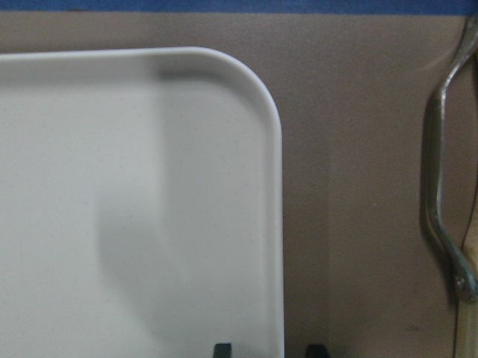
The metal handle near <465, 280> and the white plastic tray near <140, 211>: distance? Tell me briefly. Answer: From the metal handle near <465, 280> to the white plastic tray near <140, 211> it is 5 inches.
